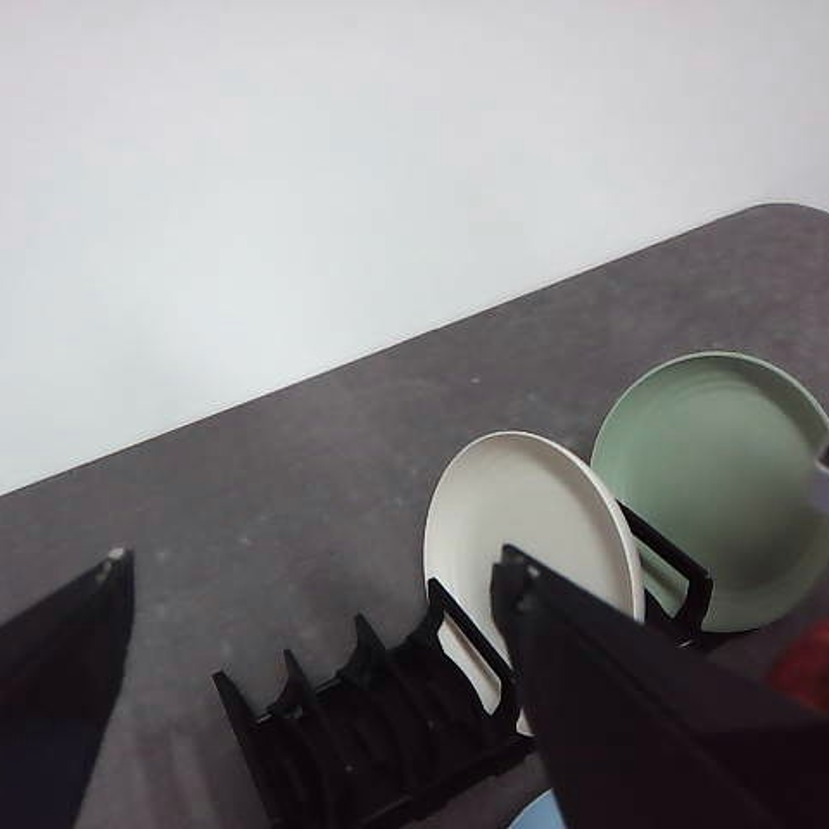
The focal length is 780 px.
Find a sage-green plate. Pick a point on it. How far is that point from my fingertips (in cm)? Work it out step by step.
Where the fingertips would meet: pixel (314, 574), depth ≈ 13.3 cm
Sage-green plate: pixel (707, 448), depth ≈ 59.4 cm
Ahead = object depth − fingertip depth = 59.4 − 13.3 = 46.1 cm
Right of the fingertips ≈ 29.5 cm
Down from the fingertips ≈ -0.2 cm
Straight-line distance = √(ahead² + right² + down²) = √(46.1² + 29.5² + (-0.2)²) = 54.7 cm
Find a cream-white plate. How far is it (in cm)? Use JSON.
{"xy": [515, 487], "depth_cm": 55.6}
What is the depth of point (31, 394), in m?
0.839
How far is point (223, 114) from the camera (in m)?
0.770
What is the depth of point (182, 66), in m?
0.733
